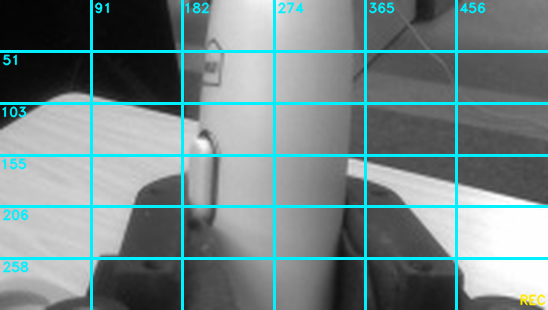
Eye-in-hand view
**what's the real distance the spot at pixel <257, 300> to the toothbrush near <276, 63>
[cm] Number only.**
3.5

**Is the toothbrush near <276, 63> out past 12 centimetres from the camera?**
no

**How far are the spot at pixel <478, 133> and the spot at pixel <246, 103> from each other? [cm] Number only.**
150.2

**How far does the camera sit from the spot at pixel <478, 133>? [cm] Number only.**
150.2

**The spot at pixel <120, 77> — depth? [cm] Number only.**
130.2

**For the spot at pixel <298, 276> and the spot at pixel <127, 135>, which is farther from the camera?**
spot at pixel <127, 135>

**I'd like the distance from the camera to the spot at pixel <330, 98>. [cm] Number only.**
8.8

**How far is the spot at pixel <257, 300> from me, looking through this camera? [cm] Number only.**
8.7

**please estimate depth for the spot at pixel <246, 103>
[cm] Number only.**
8.6

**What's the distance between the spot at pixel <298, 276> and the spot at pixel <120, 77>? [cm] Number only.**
127.9

